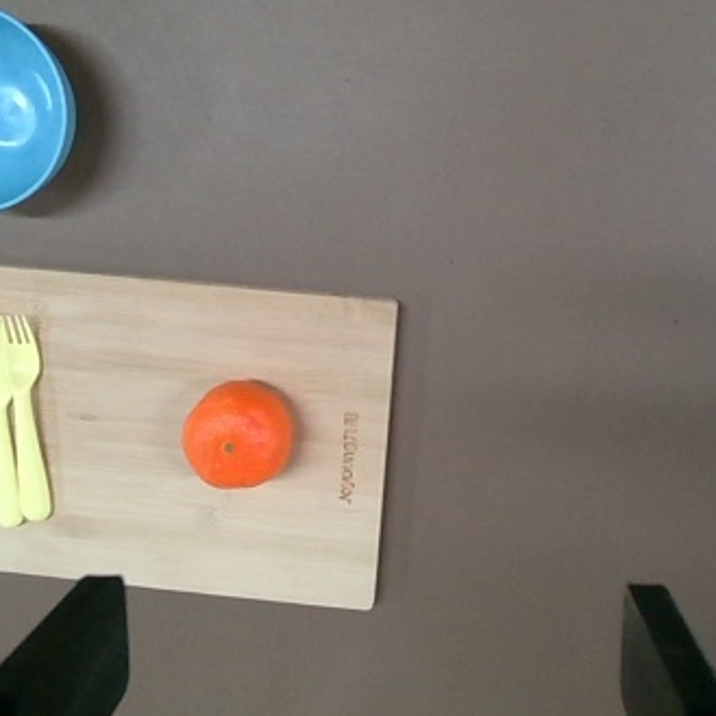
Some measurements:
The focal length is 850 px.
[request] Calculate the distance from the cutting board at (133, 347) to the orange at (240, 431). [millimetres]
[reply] 116 mm.
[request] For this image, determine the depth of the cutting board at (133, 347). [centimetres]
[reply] 61.6 cm.
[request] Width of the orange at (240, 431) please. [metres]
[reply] 0.076 m.
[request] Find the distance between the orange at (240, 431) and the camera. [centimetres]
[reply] 56.5 cm.
